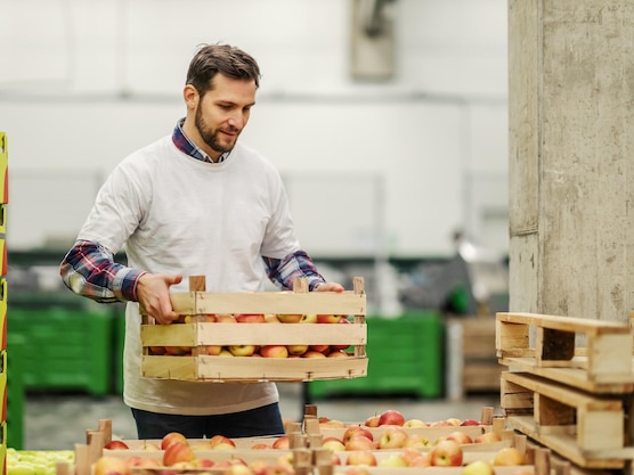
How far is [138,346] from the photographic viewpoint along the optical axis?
10.5 ft

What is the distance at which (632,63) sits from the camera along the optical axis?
3.43m

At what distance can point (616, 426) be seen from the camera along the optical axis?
225 centimetres

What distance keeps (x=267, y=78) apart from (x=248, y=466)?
1183 centimetres

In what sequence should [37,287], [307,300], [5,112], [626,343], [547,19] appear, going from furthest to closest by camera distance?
[5,112], [37,287], [547,19], [307,300], [626,343]

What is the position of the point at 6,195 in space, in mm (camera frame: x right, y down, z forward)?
(-1028, -140, 3113)

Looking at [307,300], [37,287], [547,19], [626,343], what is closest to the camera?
[626,343]

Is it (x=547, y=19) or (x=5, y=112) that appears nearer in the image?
(x=547, y=19)

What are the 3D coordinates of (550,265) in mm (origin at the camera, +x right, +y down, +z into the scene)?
(839, 103, 3420)

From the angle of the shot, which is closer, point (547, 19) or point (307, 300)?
point (307, 300)

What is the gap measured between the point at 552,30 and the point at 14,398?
3653 millimetres

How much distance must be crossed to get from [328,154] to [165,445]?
11455mm

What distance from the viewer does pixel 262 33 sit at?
45.6 feet

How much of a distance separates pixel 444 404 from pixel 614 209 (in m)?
7.59

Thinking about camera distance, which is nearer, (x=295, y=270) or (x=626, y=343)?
(x=626, y=343)

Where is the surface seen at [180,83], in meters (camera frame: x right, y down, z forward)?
(-2.02, -2.29, 14.02)

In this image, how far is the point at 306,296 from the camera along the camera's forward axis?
2869mm

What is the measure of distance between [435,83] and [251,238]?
446 inches

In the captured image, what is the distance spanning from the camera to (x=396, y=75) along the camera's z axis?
1424 centimetres

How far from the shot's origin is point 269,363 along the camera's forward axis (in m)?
2.79

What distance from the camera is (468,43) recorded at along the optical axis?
14280mm

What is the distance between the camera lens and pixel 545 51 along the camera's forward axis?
3427mm

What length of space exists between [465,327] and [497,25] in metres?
5.51
